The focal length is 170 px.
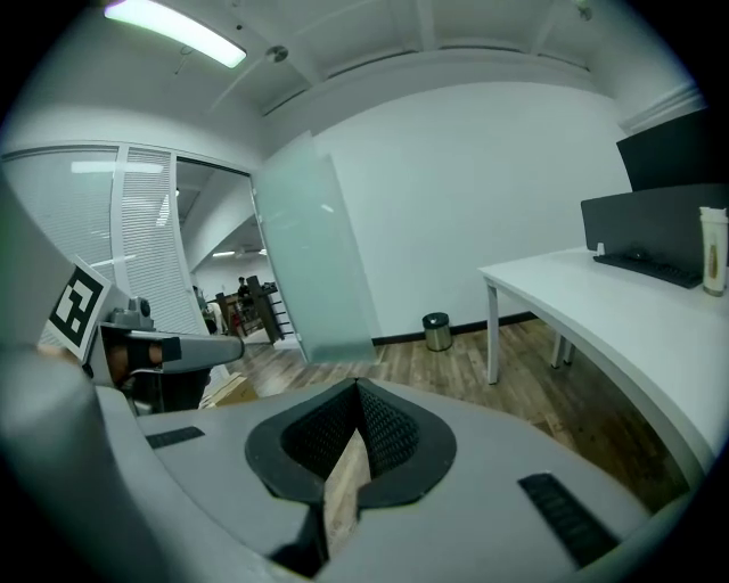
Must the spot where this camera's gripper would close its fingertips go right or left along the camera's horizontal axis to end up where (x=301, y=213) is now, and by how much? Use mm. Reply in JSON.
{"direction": "left", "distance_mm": 573}

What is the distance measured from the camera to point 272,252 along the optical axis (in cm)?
168.8

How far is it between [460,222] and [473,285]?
577 millimetres

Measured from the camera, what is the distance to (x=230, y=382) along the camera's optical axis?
96.0 centimetres

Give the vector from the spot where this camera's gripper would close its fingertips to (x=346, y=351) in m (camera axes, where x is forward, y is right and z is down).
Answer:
(1.580, -0.160, 0.540)

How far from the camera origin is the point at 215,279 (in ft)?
10.554

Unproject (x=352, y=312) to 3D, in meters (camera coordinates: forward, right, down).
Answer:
(1.559, -0.099, 0.181)

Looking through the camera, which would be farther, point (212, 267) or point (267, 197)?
point (212, 267)

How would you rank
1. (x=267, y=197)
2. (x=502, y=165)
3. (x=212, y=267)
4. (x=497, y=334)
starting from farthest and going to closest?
(x=212, y=267) > (x=267, y=197) > (x=502, y=165) > (x=497, y=334)

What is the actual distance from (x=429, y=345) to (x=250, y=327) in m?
4.227

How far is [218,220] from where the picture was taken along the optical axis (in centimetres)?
231.0

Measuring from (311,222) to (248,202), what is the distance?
143.4 centimetres

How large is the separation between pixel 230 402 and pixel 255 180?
211.6 centimetres

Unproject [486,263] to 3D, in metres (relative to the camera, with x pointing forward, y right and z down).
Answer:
(1.338, 1.107, -0.262)

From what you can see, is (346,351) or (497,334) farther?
(346,351)

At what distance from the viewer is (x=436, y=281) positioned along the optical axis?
1529mm

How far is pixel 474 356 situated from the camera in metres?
1.195

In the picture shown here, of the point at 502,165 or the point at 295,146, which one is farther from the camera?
the point at 295,146

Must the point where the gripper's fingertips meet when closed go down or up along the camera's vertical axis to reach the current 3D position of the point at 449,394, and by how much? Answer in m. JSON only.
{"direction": "down", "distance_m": 0.613}

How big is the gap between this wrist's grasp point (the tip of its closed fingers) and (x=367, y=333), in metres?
1.494

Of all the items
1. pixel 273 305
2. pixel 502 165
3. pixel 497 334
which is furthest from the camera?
pixel 273 305

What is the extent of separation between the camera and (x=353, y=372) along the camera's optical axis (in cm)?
151.8

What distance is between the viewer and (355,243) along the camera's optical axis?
5.522 feet

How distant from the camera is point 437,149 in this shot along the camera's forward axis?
1203 millimetres

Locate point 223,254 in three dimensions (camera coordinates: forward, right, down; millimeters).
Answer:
(3187, -3119, -860)

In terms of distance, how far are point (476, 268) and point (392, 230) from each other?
0.847 meters

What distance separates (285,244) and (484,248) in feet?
6.177
